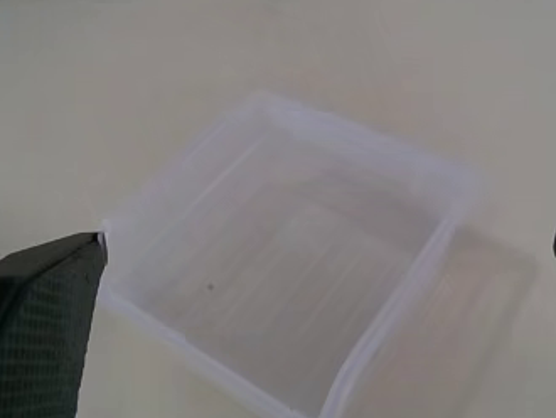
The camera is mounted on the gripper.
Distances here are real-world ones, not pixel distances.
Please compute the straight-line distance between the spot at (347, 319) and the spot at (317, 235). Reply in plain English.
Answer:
My estimate is 0.042 meters.
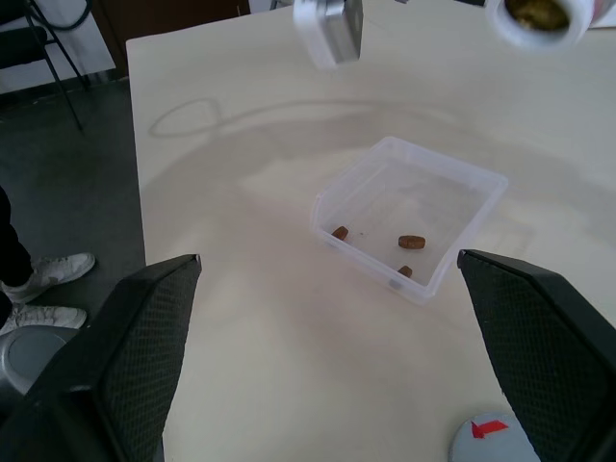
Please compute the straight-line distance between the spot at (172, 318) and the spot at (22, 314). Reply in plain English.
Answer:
My estimate is 1.198 meters.
